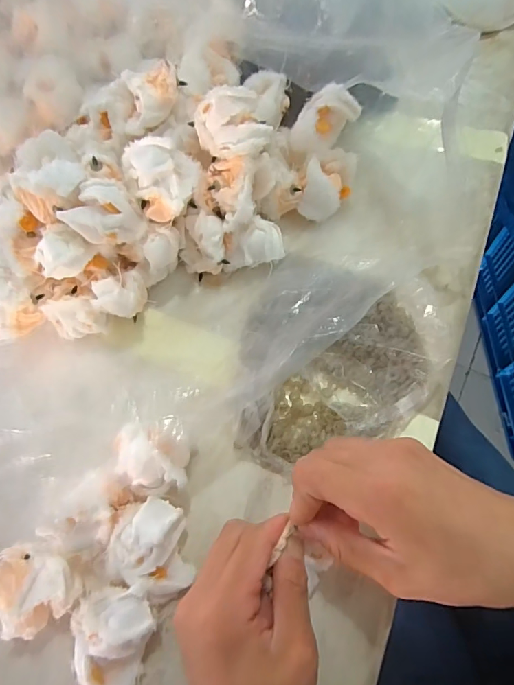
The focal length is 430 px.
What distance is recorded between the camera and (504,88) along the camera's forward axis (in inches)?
18.27

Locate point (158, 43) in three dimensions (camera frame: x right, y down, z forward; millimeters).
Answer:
(-103, -312, 447)

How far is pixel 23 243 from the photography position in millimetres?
356

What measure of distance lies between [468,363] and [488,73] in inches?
28.97

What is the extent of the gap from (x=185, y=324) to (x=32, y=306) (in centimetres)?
12.3

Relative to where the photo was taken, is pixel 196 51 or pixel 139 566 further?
pixel 196 51

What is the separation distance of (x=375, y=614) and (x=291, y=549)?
0.241ft

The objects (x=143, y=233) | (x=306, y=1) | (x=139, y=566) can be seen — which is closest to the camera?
(x=139, y=566)

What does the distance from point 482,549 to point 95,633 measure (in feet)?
0.74

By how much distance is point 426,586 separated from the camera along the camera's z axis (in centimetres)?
21.3

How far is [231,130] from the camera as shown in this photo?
336 millimetres

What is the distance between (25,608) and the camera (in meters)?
0.25

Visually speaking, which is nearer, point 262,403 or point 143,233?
point 262,403

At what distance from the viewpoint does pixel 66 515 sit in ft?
0.90

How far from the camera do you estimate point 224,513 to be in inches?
11.96

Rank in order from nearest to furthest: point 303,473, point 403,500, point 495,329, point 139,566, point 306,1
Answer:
point 403,500
point 303,473
point 139,566
point 306,1
point 495,329

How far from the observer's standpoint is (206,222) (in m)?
0.36

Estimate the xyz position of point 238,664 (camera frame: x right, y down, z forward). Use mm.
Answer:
(-9, 162, 216)

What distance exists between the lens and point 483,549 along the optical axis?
204 mm

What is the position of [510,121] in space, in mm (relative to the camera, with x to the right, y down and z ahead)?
(266, -231, 449)

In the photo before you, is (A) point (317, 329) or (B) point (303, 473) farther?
(A) point (317, 329)

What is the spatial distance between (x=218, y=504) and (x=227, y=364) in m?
0.10

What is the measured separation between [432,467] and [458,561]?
4.4cm
